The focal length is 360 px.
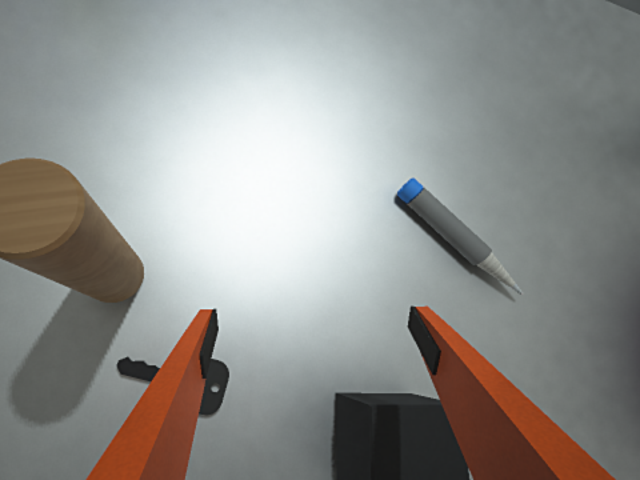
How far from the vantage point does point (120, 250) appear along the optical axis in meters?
0.117

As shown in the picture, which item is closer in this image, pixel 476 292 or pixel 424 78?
pixel 476 292

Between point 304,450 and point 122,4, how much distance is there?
261mm

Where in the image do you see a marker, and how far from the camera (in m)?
[454, 231], 0.204 m

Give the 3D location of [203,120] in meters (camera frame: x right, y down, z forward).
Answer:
(-0.066, -0.066, 0.192)

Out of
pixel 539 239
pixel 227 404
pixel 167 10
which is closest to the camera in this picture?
pixel 227 404

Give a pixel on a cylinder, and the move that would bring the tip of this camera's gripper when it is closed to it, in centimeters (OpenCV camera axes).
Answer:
(51, 230), offset (-6.1, -3.0, -4.7)

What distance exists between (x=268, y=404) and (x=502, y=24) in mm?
315

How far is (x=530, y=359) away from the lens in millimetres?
208

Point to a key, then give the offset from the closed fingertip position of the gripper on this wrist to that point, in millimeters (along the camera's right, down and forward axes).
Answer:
(214,378), offset (-45, 34, 29)

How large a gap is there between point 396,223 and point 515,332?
0.089m

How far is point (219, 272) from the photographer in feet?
0.562

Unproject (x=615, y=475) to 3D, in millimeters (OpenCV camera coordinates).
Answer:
(152, 123, 202)

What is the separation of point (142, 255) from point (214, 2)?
16.8cm

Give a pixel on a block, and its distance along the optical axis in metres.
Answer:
(395,439), 0.135 metres

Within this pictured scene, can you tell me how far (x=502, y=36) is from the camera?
0.283 metres

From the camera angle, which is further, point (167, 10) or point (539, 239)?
point (539, 239)

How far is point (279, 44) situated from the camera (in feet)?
0.730

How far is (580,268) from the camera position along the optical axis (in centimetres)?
23.7

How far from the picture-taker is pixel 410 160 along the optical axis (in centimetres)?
22.5

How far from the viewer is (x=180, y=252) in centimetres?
16.8
